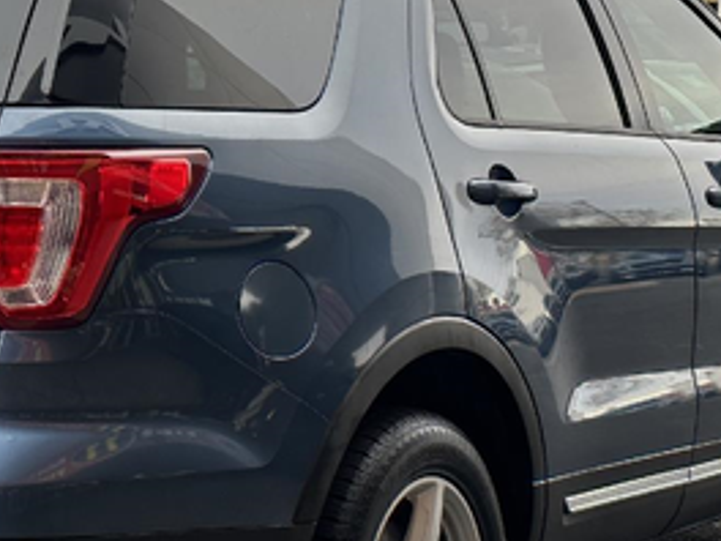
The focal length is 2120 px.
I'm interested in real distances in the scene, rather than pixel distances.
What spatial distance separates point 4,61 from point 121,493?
2.50ft

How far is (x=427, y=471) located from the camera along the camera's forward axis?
425 centimetres

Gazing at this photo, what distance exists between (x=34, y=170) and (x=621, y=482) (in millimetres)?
2054

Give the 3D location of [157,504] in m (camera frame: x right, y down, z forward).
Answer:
(-0.35, 0.40, 3.61)

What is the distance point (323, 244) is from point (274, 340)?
232mm

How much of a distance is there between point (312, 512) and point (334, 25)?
0.99 metres

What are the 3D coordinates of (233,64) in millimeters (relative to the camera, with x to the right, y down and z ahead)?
(-233, -380, 3899)

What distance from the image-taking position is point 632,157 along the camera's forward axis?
17.0 feet

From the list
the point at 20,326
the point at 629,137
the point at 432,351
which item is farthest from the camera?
the point at 629,137

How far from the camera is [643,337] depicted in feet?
16.8

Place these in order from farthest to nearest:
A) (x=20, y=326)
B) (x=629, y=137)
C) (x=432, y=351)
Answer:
(x=629, y=137)
(x=432, y=351)
(x=20, y=326)

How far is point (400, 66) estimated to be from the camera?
433 centimetres

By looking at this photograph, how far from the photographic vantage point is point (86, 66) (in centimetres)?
360

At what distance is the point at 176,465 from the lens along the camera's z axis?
3.62 m

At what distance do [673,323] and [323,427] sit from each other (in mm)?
1636

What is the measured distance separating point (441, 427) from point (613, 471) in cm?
85

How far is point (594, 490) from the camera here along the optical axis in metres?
4.92

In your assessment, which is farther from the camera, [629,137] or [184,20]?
[629,137]

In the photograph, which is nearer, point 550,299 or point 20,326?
point 20,326

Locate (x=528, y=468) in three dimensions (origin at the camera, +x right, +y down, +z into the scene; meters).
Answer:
(0.36, 0.43, 4.64)

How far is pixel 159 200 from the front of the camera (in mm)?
3582

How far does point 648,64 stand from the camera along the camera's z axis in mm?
5455

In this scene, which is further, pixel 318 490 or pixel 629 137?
pixel 629 137
